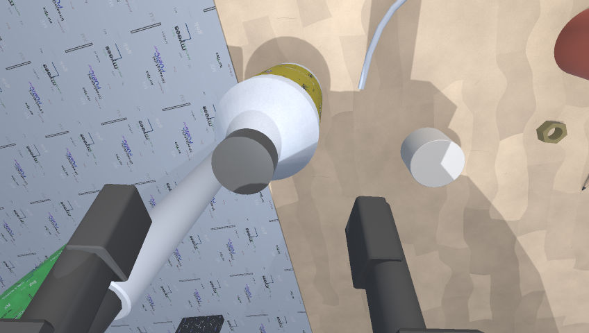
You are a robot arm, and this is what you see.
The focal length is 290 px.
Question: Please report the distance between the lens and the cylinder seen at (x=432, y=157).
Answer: roughly 26.8cm

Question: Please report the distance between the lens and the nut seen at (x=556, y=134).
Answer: roughly 28.2cm

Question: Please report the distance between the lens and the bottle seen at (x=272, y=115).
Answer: roughly 15.6cm

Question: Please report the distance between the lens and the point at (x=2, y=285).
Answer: roughly 190.6cm

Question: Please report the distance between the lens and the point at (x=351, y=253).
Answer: roughly 10.3cm

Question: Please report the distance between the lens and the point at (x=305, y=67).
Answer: roughly 28.6cm

